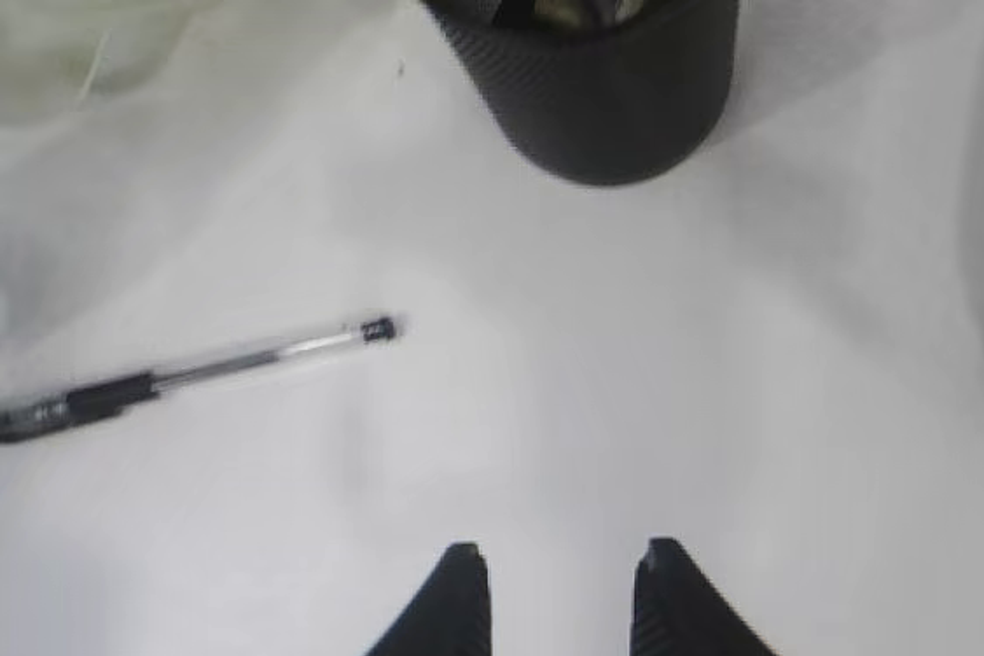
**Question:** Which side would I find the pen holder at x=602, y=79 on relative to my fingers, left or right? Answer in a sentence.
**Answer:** For the pen holder at x=602, y=79, it's right.

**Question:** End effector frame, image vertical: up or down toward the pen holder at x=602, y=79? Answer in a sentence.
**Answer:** Shift up.

